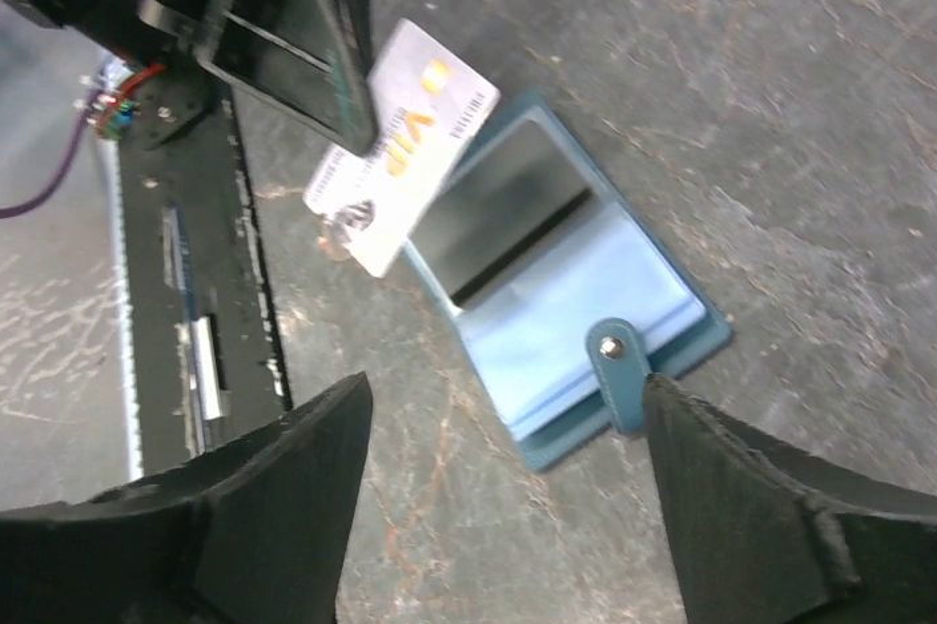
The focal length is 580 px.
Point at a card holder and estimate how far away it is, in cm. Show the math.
Position in the image: (579, 313)
Edge pixels: (469, 355), (636, 217)
Size in pixels = sqrt((636 - 469)^2 + (355 - 217)^2) = 217 px
Physical size: about 9.8 cm
Depth = focal length * physical size / size in pixels = 580 * 9.8 / 217 = 26.2 cm
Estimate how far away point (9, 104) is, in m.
0.564
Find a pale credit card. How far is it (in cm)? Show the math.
Position in the image: (372, 192)
Edge pixels: (333, 241), (452, 55)
Size in pixels = sqrt((452 - 333)^2 + (241 - 55)^2) = 221 px
Physical size: about 8.6 cm
Depth = focal length * physical size / size in pixels = 580 * 8.6 / 221 = 22.6 cm
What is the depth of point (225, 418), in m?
0.339
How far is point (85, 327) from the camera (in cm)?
41.5
